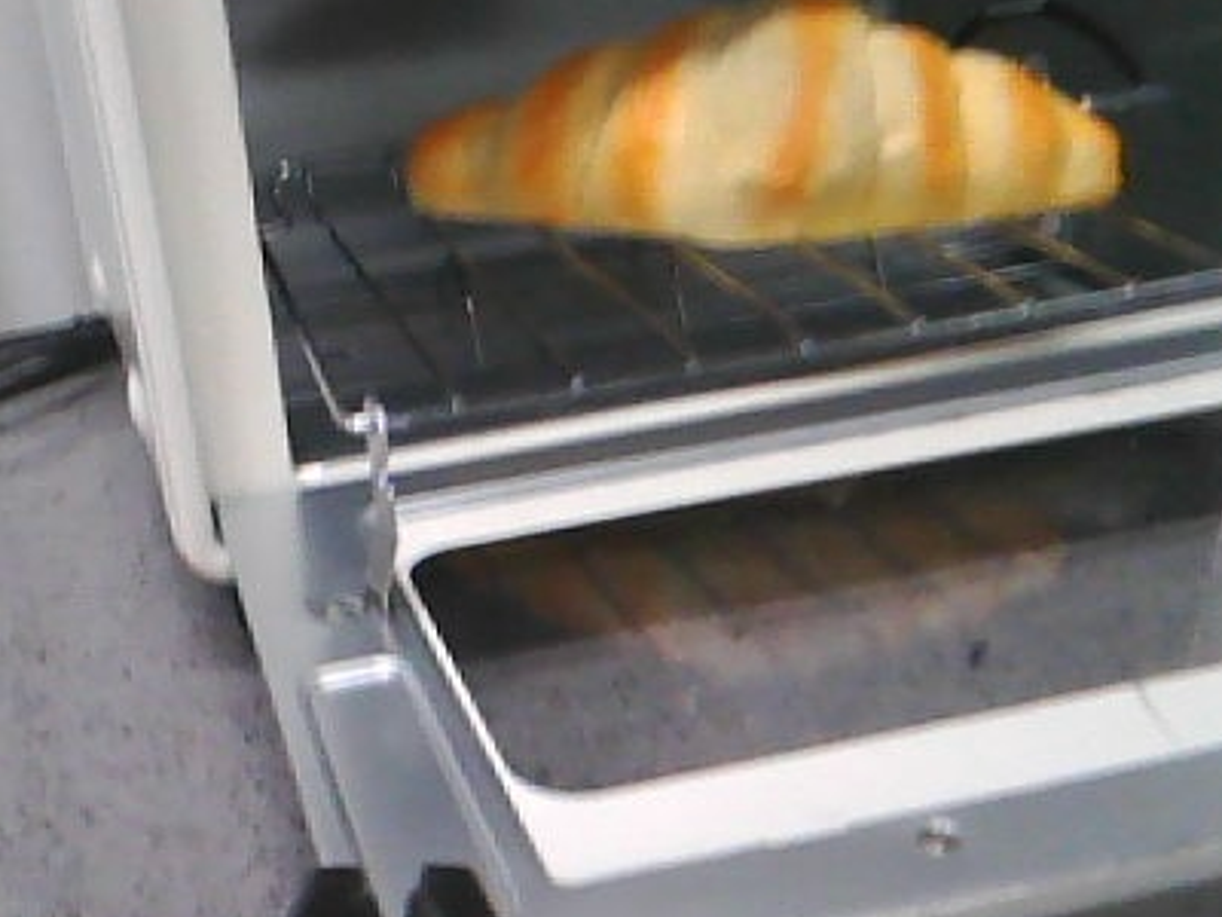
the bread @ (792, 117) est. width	5.0 cm
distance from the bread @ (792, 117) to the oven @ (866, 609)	10.7 cm
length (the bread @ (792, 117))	14.3 cm
